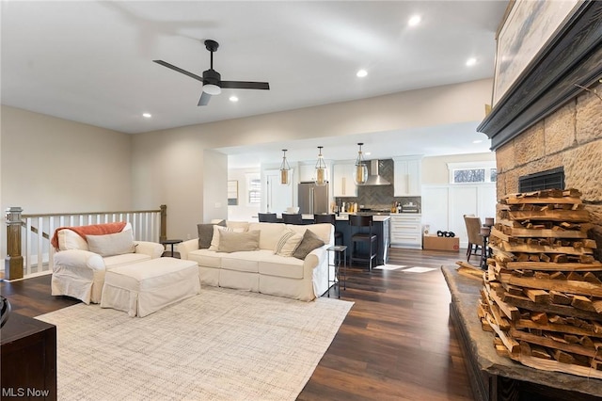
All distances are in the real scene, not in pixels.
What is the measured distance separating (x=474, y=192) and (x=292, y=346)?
684 centimetres

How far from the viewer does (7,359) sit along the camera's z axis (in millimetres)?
860

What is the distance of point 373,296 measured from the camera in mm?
3461

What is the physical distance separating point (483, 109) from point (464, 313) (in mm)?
3162

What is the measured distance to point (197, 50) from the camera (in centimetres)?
294

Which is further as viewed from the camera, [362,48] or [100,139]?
[100,139]

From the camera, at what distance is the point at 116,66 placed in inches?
129

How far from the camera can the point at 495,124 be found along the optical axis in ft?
7.87

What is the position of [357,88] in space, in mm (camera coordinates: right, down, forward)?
(853, -1685, 3916)

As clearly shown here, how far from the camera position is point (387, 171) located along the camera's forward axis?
7707mm

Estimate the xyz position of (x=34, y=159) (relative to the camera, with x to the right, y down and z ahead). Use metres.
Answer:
(-5.13, -0.79, 5.03)

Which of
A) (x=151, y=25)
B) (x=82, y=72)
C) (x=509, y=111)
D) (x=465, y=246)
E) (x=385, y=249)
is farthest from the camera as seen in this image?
(x=465, y=246)

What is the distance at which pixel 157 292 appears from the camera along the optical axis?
2938 mm

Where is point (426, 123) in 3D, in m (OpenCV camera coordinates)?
(1.90, -1.16, 3.94)

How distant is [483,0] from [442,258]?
4931mm

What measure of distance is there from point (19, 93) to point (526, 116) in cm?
657

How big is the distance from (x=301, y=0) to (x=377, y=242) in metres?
4.16

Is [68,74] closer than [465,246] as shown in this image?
Yes

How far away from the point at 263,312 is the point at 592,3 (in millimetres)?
3197

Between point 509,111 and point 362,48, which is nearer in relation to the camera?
point 509,111

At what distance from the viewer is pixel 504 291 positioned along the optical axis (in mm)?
1321

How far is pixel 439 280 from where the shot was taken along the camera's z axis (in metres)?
4.08

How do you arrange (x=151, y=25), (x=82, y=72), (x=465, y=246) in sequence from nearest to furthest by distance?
(x=151, y=25) < (x=82, y=72) < (x=465, y=246)
